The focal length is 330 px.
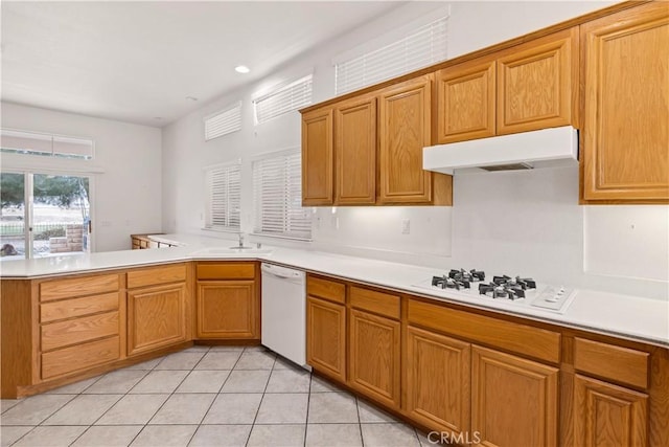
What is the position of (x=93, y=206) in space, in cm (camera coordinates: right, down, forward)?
(-437, -30, 595)

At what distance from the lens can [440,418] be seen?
6.12 feet

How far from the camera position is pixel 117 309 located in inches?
110

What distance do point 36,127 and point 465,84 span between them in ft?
21.8

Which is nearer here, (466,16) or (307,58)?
(466,16)

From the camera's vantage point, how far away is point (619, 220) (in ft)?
5.82

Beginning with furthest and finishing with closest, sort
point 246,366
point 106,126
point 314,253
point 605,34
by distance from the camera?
point 106,126, point 314,253, point 246,366, point 605,34

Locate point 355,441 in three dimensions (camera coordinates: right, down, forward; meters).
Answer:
(0.13, 1.31, 1.98)

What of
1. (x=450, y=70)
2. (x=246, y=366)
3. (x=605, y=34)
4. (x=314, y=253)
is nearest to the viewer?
(x=605, y=34)

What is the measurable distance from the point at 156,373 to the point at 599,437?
3034 mm

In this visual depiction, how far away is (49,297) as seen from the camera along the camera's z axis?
96.8 inches

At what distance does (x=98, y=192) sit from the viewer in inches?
236

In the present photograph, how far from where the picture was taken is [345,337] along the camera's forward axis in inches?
95.2

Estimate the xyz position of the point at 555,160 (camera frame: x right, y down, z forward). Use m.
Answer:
(1.19, -0.34, 1.76)

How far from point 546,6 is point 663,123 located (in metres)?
1.06

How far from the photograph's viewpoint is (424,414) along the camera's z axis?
1.94m

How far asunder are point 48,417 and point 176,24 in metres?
3.25

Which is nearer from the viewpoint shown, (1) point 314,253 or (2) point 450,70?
(2) point 450,70

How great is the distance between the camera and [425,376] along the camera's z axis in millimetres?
1926

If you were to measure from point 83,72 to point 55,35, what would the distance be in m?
0.98

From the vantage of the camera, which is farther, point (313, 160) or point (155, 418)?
point (313, 160)

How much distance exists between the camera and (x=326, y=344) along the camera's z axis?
8.44ft

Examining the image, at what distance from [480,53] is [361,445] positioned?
2.42 meters
